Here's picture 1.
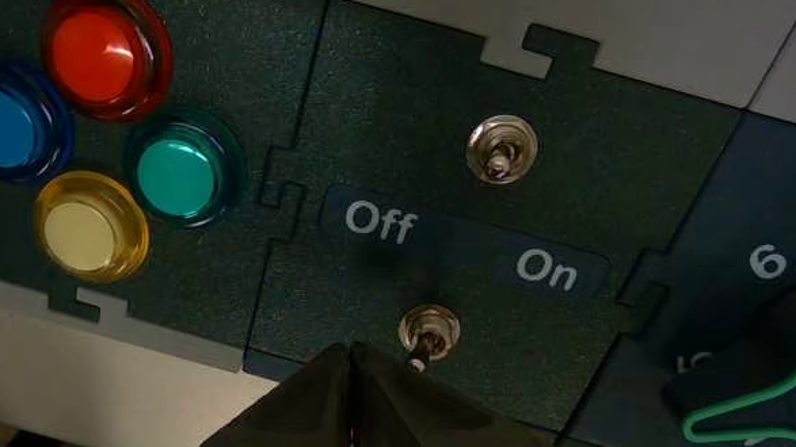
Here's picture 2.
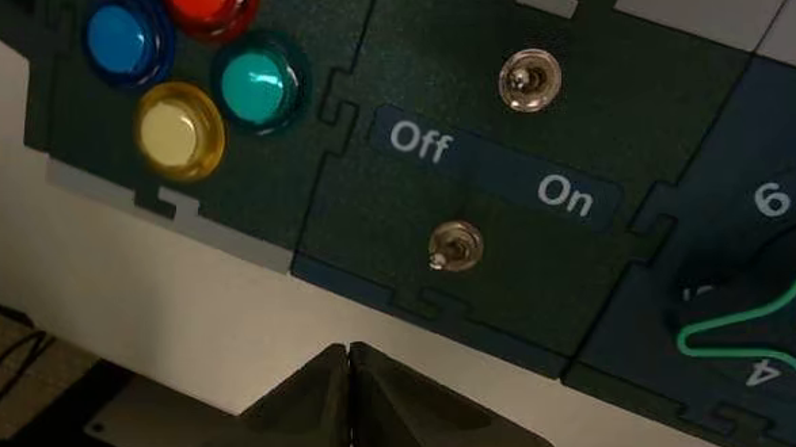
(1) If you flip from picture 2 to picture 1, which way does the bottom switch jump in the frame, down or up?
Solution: down
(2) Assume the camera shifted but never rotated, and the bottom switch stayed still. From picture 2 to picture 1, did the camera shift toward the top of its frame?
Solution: yes
